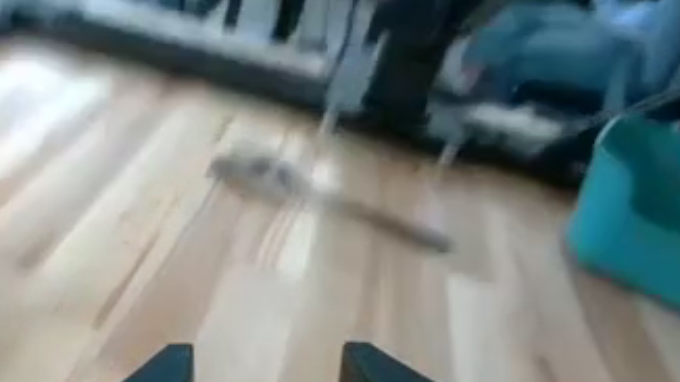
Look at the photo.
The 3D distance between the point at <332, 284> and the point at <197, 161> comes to 153mm.
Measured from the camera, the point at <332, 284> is 399mm away.
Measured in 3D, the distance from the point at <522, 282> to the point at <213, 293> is 215mm.
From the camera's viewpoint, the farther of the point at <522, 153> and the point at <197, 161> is the point at <522, 153>.
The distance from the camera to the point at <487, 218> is 541mm.
